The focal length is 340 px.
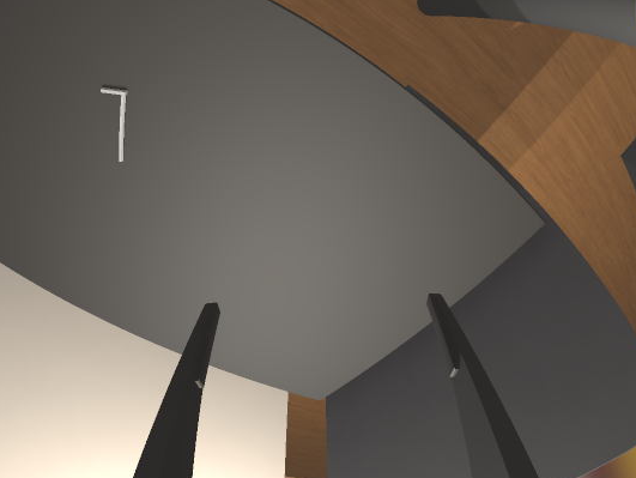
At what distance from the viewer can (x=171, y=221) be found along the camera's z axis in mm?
362

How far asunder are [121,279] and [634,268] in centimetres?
279.3

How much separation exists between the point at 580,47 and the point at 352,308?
1394mm

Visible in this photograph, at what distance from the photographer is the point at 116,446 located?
458mm

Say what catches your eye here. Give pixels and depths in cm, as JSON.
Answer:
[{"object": "hex key", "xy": [121, 116], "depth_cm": 28.0}]

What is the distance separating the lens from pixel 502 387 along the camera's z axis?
337 mm

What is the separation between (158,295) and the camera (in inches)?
17.20

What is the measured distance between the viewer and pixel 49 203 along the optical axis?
13.33 inches

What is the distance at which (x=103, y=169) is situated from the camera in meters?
0.32

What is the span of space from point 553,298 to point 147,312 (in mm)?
563

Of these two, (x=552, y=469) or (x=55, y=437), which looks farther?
(x=55, y=437)

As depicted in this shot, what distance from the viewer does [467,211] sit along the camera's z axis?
0.36 meters

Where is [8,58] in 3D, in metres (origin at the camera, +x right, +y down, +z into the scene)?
(-0.344, -0.208, 0.221)

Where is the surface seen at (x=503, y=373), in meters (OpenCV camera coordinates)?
(0.229, 0.163, 0.346)

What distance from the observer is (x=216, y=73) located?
0.27m

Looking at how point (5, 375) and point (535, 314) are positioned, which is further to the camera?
point (5, 375)

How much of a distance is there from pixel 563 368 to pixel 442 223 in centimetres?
22.0

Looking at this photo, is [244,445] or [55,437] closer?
[55,437]
